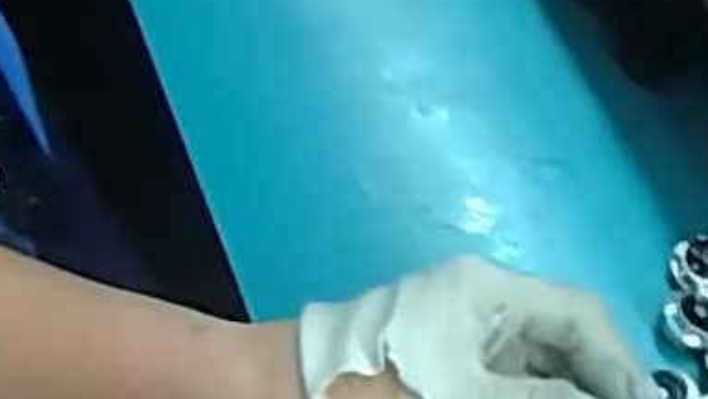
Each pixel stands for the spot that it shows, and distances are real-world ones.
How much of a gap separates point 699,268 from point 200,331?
0.20 metres

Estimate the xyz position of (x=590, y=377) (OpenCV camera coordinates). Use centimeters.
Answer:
(7.9, 5.9, 38.3)

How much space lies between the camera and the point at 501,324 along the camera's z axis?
0.39 m

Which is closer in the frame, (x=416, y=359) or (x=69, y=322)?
(x=416, y=359)

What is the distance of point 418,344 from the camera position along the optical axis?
0.36 metres

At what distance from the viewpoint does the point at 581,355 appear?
15.11 inches

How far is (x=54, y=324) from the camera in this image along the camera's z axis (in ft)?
1.35

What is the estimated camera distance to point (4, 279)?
1.394 ft

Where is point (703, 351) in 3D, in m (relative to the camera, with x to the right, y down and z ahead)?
(0.134, 0.059, 0.442)

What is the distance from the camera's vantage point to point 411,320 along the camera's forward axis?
0.37 m

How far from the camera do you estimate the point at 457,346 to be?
0.37m

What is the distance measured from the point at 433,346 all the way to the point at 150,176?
404mm

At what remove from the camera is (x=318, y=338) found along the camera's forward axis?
37.2cm

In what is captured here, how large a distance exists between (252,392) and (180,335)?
3.7 cm

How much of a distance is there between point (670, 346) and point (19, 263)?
249 mm

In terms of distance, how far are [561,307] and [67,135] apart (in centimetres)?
46.3

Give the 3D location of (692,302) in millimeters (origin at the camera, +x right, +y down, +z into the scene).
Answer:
(132, 40, 447)

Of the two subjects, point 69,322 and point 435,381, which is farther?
point 69,322

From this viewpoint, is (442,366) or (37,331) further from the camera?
(37,331)

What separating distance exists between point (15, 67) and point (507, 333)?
0.47 m

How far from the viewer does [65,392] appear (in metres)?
0.41
